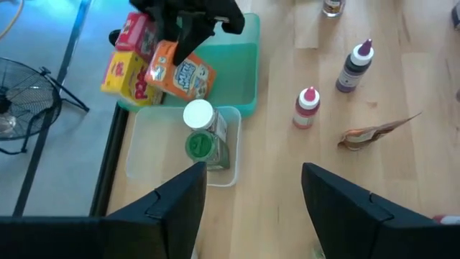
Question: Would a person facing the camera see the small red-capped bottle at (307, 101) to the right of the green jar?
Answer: No.

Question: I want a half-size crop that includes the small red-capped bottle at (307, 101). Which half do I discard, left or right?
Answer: Left.

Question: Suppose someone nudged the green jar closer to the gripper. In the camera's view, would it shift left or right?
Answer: Right.

